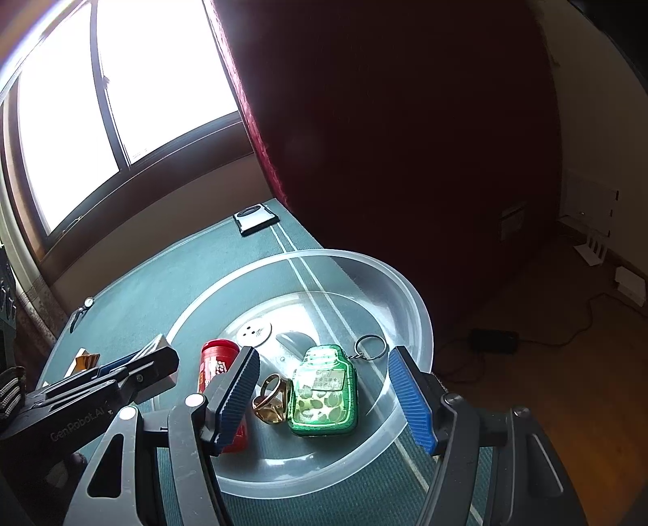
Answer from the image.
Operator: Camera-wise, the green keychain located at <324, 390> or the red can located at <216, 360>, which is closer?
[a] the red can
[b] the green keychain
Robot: b
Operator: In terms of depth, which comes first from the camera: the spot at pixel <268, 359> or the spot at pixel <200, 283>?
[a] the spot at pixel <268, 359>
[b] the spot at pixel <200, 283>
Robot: a
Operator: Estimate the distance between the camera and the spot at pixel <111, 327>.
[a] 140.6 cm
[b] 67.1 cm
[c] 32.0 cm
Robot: c
